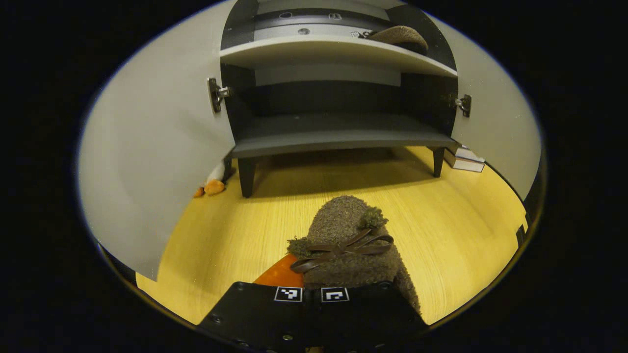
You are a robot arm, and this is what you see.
(1) Let me know the depth of point (379, 132). Answer in cm. Round it. Don't use digits.
Solution: Twenty-two centimetres
(2) Point (438, 231) — depth (cm)? Round it. Don't use digits.
Solution: Seventeen centimetres
(3) closer to camera: point (254, 221) or point (358, 140)?
Solution: Point (358, 140)
(4) is point (412, 186) further away than 11 centimetres from cam
Solution: Yep
(5) What depth would a depth sensor at the camera report for point (237, 191) (cm)? Round it. Don't use digits.
Solution: Twenty-nine centimetres
(6) How far away from the viewer does point (400, 178) sit (cm)? Round it. Don't use digits.
Solution: Twenty-eight centimetres
(7) How far from point (254, 221) is point (400, 178) (cm)? Round it. Don't use digits.
Solution: Twenty-nine centimetres
